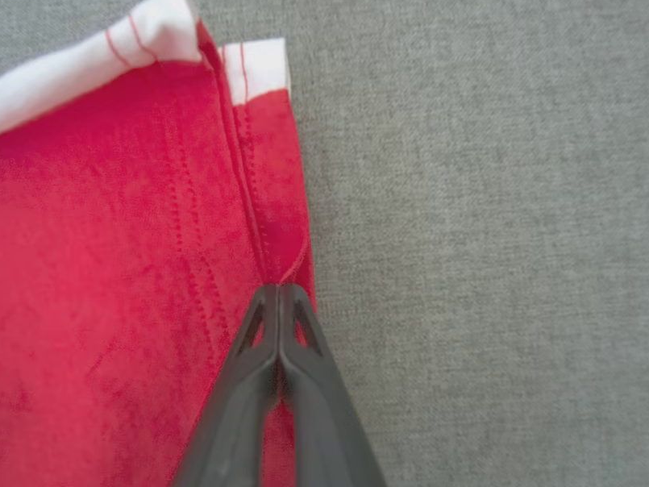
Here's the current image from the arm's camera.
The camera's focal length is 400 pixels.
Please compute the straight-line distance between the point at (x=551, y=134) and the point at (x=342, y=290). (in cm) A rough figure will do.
7
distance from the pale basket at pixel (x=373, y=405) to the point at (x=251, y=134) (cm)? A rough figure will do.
can't see any pale basket
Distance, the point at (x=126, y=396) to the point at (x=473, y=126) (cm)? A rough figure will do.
12
